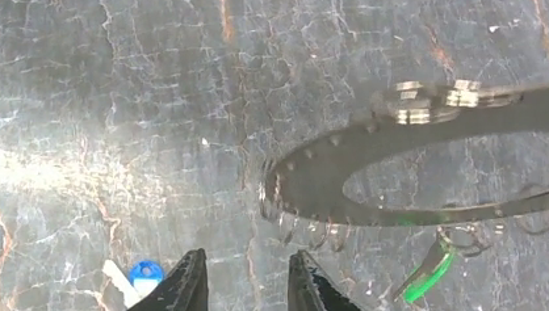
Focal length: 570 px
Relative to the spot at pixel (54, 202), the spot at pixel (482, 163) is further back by 0.081 metres.
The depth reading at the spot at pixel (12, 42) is 0.379 metres.
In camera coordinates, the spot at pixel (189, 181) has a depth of 0.379 metres.
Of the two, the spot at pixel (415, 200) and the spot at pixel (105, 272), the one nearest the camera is the spot at pixel (105, 272).
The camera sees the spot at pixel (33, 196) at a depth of 0.353 metres.
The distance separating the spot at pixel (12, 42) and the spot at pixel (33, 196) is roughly 0.107 metres.
